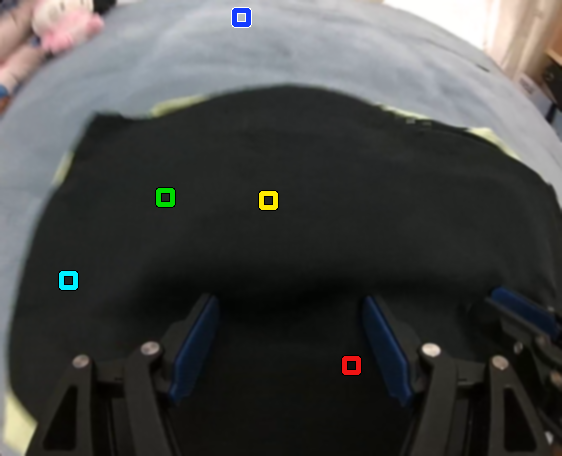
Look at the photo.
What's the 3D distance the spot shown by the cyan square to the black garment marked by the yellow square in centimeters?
13.1
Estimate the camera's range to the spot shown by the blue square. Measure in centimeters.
33.6
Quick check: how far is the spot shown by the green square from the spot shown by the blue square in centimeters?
40.9
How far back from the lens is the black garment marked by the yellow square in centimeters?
12.6
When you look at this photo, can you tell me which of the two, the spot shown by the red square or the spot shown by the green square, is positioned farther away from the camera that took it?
spot shown by the green square
